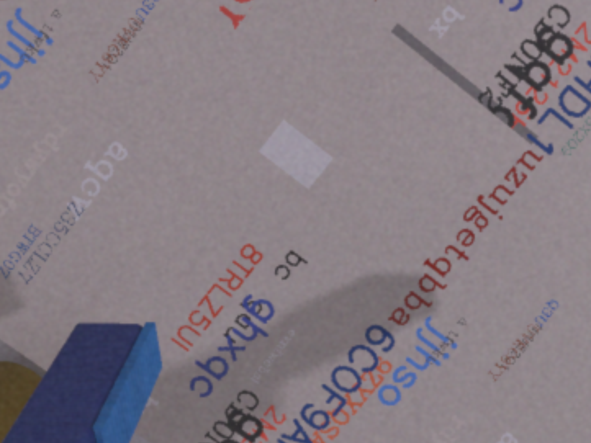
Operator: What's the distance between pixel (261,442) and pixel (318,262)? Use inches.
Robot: 2.1 inches
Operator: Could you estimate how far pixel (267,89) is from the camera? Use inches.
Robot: 7.8 inches
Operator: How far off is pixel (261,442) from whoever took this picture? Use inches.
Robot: 8.7 inches
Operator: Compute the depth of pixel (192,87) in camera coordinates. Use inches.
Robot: 7.8 inches
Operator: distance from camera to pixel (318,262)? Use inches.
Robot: 8.1 inches
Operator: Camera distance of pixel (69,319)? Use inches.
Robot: 8.5 inches
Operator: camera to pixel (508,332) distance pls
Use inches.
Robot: 8.1 inches
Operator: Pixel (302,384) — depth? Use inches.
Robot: 8.5 inches
